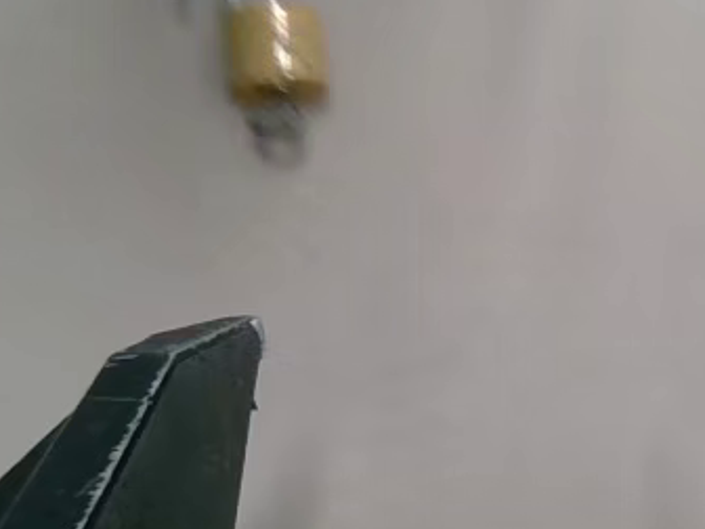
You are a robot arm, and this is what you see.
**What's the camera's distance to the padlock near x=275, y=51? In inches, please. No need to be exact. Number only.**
8

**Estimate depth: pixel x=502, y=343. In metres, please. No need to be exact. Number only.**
0.18

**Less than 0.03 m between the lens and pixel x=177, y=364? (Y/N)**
N

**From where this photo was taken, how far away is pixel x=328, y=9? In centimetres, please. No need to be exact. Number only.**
22

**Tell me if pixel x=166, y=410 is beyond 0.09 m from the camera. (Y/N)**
N

